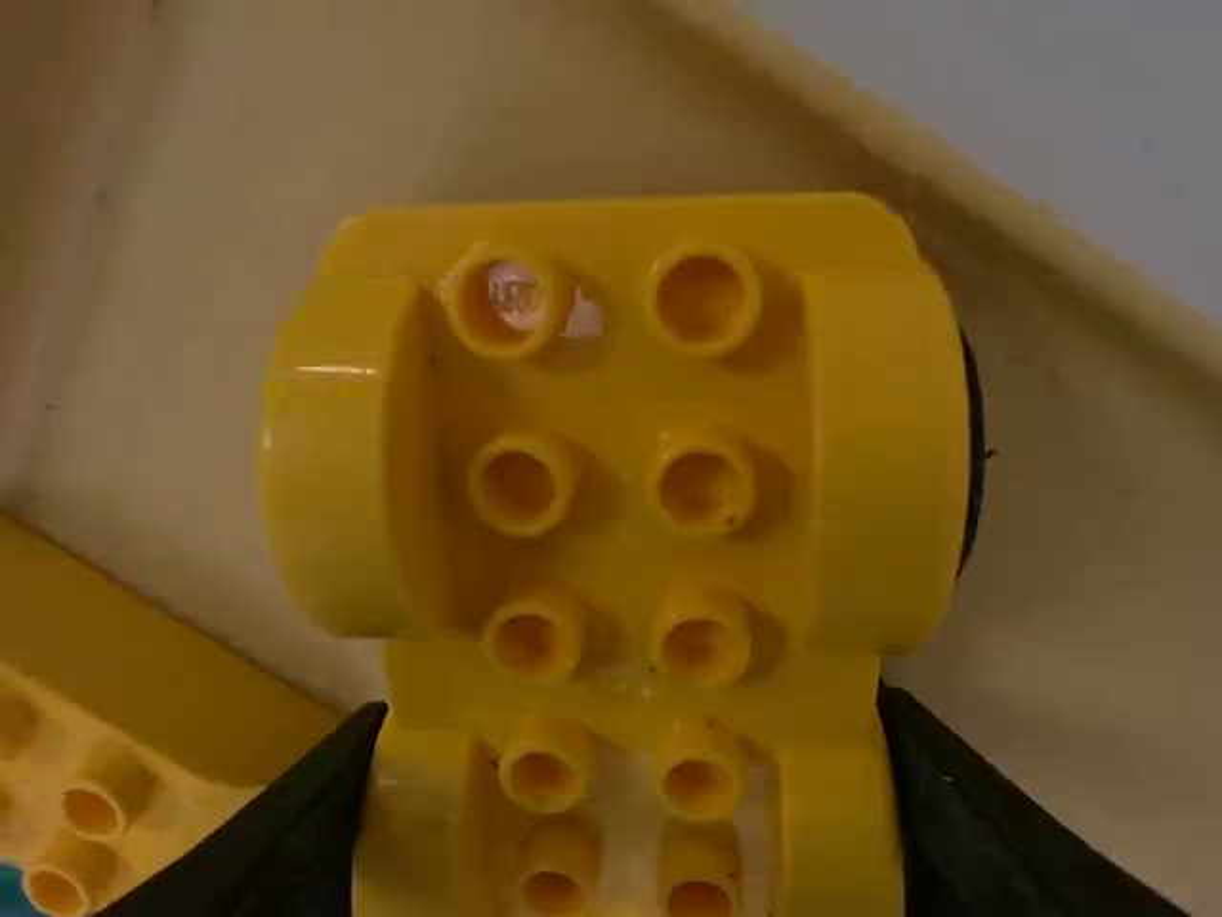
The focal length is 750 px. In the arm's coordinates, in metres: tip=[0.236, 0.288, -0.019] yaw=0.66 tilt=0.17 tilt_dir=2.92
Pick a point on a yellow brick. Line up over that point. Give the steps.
Yellow brick: at (144, 719)
Where the gripper would land: (631, 736)
Error right in the picture ≈ -0.059 m
Error up in the picture ≈ 0.006 m
Picture right, in the arm's axes = (cos(yaw), sin(yaw)) = (cos(0.66), sin(0.66)) = (0.790, 0.613)
Picture up, in the arm's axes = (-sin(yaw), cos(yaw)) = (-0.613, 0.790)
Move = error right × picture right + error up × picture up = -0.059 × (0.790, 0.613) + 0.006 × (-0.613, 0.790) = (-0.050, -0.031) m
New position = tip + move = (0.236, 0.288) + (-0.050, -0.031) = (0.186, 0.257) m
Distance to move = √((-0.050)² + (-0.031)²) = 0.059 m
Lined up before moving (within 0.02 m)? 0.059 ≥ 0.02, so no
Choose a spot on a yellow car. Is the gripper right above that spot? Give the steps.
Yellow car: at (613, 442)
Where the gripper would land: (631, 736)
Error right in the picture ≈ 0.001 m
Error up in the picture ≈ 0.045 m
Picture right, in the arm's axes = (cos(yaw), sin(yaw)) = (cos(0.66), sin(0.66)) = (0.790, 0.613)
Picture up, in the arm's axes = (-sin(yaw), cos(yaw)) = (-0.613, 0.790)
Move = error right × picture right + error up × picture up = 0.001 × (0.790, 0.613) + 0.045 × (-0.613, 0.790) = (-0.027, 0.036) m
New position = tip + move = (0.236, 0.288) + (-0.027, 0.036) = (0.209, 0.324) m
Distance to move = √((-0.027)² + 0.036²) = 0.045 m
Lined up (within 0.02 m)? 0.045 ≥ 0.02, so no
